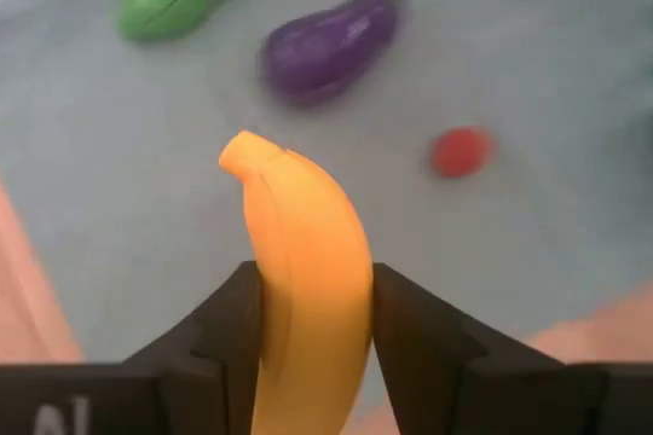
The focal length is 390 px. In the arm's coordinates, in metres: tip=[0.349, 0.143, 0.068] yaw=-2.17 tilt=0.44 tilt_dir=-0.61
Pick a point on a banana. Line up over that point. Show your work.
Banana: at (306, 233)
Spot straight below the gripper: (323, 282)
Gap right in the image: about -0.005 m
Gap up in the image: about 0.012 m
Image right, in the arm's axes = (cos(yaw), sin(yaw)) = (cos(-2.17), sin(-2.17)) = (-0.564, -0.826)
Image up, in the arm's axes = (-sin(yaw), cos(yaw)) = (0.826, -0.564)
Move = gap right * image right + gap up * image up = -0.005 * (-0.564, -0.826) + 0.012 * (0.826, -0.564) = (0.013, -0.003) m
Goal = tip + move = (0.349, 0.143) + (0.013, -0.003) = (0.362, 0.140) m
Length of the move = sqrt(0.013^2 + (-0.003)^2) = 0.013 m
Lined up before the move (within 0.02 m)? 0.013 < 0.02, so yes
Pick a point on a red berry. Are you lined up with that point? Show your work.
Red berry: at (462, 151)
Spot straight below the gripper: (323, 282)
Gap right in the image: about 0.068 m
Gap up in the image: about 0.051 m
Image right, in the arm's axes = (cos(yaw), sin(yaw)) = (cos(-2.17), sin(-2.17)) = (-0.564, -0.826)
Image up, in the arm's axes = (-sin(yaw), cos(yaw)) = (0.826, -0.564)
Move = gap right * image right + gap up * image up = 0.068 * (-0.564, -0.826) + 0.051 * (0.826, -0.564) = (0.004, -0.085) m
Goal = tip + move = (0.349, 0.143) + (0.004, -0.085) = (0.353, 0.058) m
Length of the move = sqrt(0.004^2 + (-0.085)^2) = 0.085 m
Lined up (within 0.02 m)? 0.085 >= 0.02, so no
